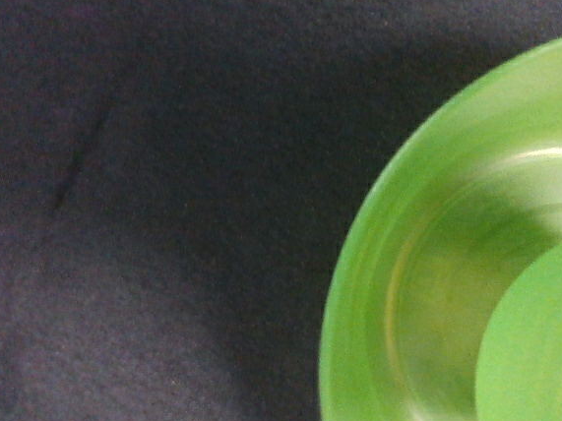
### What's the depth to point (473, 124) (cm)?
11.8

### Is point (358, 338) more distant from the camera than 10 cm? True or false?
True

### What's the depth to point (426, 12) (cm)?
14.6

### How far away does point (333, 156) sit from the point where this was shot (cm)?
14.7

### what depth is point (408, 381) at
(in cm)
14.2

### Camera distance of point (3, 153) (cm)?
15.0

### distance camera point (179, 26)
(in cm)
14.8

